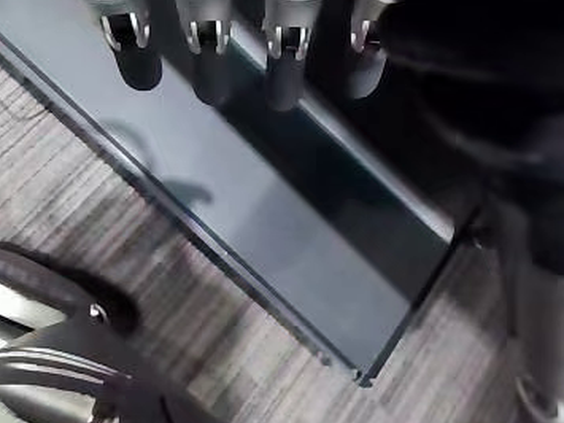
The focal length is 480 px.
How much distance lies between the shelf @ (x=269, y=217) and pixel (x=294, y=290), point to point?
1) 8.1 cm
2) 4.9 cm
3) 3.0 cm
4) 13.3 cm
1)
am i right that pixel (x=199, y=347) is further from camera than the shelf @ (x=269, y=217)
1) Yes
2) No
1)
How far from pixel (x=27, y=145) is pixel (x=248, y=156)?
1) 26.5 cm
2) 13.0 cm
1)
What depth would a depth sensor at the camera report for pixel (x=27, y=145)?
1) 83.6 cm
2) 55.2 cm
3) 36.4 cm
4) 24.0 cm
2)
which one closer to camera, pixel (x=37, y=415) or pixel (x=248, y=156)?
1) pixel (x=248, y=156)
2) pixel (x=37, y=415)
2)
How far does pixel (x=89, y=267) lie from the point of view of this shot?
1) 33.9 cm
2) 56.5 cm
2)
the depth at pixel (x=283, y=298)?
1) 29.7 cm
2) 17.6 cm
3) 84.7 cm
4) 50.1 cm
4)
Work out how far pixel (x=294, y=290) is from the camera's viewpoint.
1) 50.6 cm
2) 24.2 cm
1)
